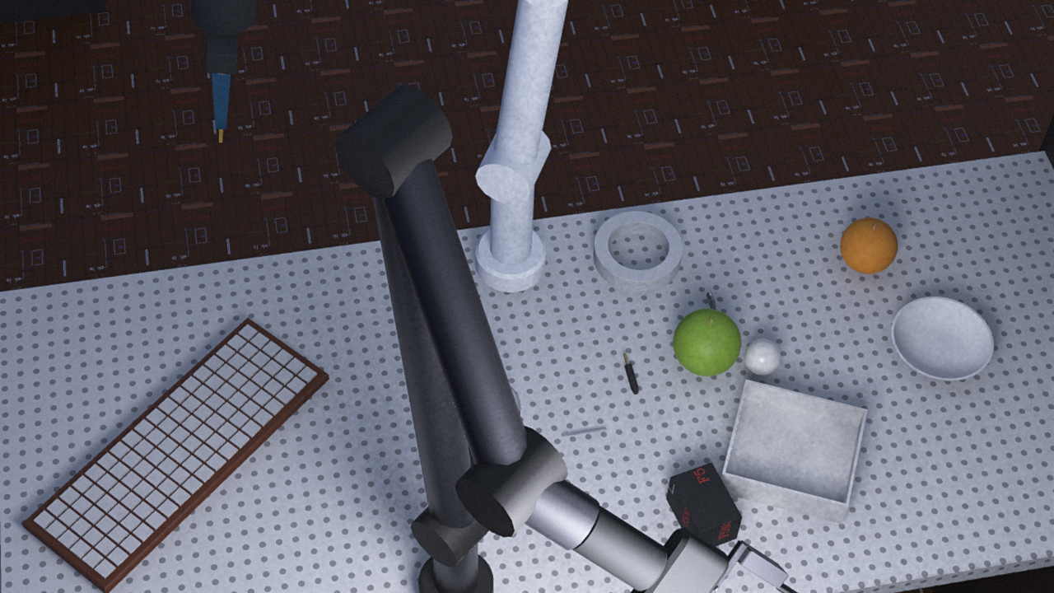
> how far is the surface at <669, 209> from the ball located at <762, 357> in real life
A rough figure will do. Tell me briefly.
Best guess: 0.3m.
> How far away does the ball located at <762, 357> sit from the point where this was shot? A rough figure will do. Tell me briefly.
Depth: 2.0m.
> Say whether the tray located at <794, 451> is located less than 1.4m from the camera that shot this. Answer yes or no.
no
